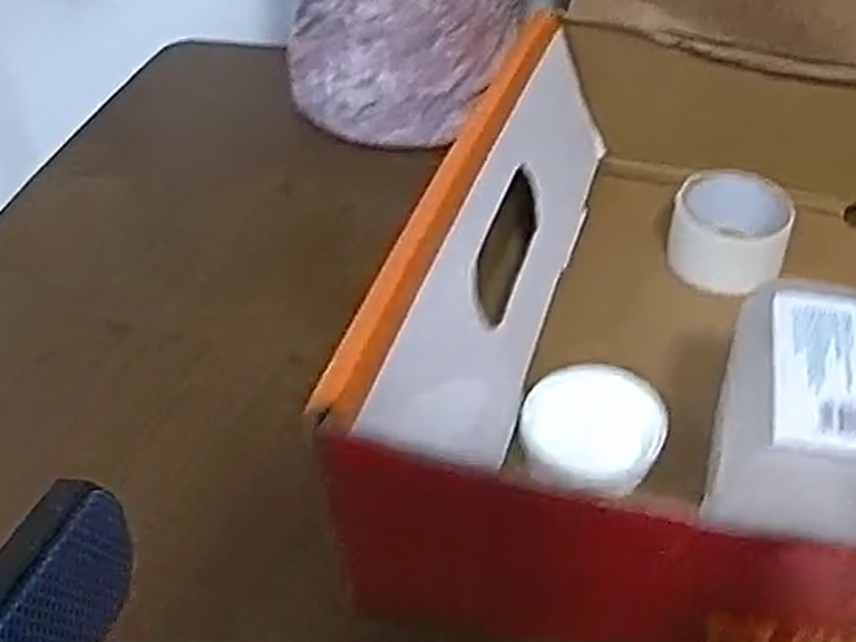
Which way, right or left in the image, would the tape roll be shoved if the white cap near 595,426 were pushed straight into it?
right
Suppose the lens faces south horizontally: is the orange cardboard box near 689,596 more to the west or east of the image centre?
west
If someone at the camera is told to take the leftmost of the two, which do they pick, the translucent jug or the white cap near 595,426?
the white cap
With pixel x increasing to the right, is the orange cardboard box near 689,596's x-coordinate minus the image centre's x negative or positive?
positive
If the arm reached for the image centre instead of the tape roll, which way would it need to shift to reach the tape roll, right or left?
right
If they were exactly equal in size, which would fill more of the frame: the tape roll or the translucent jug?
the translucent jug
